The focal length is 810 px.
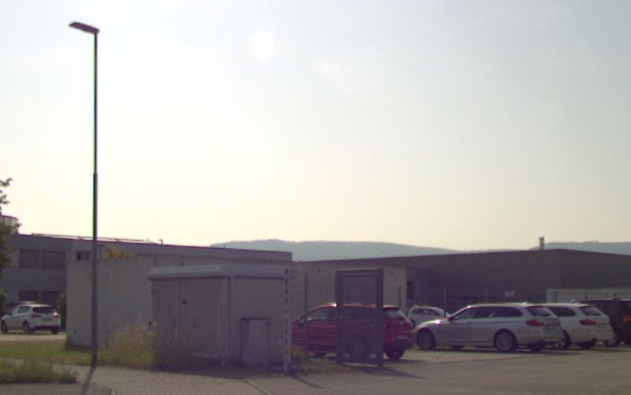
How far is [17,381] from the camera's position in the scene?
15.1 m

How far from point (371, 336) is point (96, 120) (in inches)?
330

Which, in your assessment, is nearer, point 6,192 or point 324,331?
point 6,192

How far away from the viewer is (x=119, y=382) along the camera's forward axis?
633 inches

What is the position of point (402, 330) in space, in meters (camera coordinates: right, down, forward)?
(2.15, 3.23, 20.22)

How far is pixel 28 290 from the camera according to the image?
6510cm

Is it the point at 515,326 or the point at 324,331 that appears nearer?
the point at 324,331

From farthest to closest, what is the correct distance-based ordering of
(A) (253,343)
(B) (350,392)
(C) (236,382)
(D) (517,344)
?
(D) (517,344) → (A) (253,343) → (C) (236,382) → (B) (350,392)

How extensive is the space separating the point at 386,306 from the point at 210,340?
402 centimetres

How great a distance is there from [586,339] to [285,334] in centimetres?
1117

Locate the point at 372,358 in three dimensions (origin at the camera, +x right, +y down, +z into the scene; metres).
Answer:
(1.25, 3.50, 18.03)

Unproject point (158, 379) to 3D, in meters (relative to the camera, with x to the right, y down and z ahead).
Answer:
(-3.27, 3.66, 16.49)

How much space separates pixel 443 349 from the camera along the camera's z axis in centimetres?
2598

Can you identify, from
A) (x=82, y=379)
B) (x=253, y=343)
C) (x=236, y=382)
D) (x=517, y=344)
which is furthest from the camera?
(x=517, y=344)

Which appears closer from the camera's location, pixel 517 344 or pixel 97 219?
pixel 97 219

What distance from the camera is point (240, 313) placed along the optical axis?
18.3 metres

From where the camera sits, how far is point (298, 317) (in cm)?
1673

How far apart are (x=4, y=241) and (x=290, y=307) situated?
22.5ft

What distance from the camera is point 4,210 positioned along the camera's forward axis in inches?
728

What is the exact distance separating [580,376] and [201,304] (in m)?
8.22

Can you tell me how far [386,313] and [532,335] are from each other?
7.70 metres

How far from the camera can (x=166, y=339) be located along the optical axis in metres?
19.4

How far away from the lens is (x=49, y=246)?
67.5 meters
